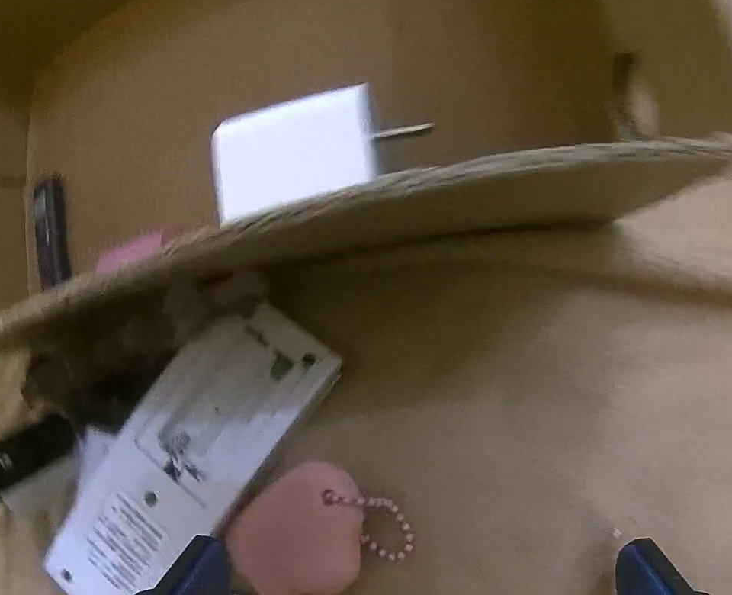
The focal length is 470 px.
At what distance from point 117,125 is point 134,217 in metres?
0.052

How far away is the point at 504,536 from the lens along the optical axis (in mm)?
110

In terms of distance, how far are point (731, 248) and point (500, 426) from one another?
0.094 metres

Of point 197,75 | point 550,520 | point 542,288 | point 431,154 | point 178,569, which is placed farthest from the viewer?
point 197,75

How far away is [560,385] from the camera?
0.119 m

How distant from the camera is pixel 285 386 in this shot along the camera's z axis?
135 mm

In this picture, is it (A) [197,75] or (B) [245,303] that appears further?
(A) [197,75]

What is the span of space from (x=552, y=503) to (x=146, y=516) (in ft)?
0.392

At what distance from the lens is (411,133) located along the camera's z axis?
15.4 cm

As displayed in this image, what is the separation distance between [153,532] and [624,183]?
0.148m

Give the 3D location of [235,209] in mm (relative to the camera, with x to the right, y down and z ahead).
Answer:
(-35, -25, 121)

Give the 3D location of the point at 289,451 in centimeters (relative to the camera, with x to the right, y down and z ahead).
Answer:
(-2.4, 4.6, 13.7)

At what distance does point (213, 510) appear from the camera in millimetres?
122

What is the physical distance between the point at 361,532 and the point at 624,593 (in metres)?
0.071

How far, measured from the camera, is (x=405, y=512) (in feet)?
0.396

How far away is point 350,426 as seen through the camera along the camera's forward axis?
0.134 metres

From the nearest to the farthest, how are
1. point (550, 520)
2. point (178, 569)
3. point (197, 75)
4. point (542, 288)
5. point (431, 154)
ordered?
point (178, 569) → point (550, 520) → point (542, 288) → point (431, 154) → point (197, 75)

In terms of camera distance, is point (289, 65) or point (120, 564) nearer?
point (120, 564)

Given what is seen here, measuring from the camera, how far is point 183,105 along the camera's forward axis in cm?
18.2

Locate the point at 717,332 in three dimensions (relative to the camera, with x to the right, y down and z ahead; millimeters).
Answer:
(101, 5, 108)

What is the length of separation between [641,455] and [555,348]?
3.9cm

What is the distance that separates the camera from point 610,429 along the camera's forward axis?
0.110 meters

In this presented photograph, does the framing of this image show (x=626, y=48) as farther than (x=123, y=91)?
No
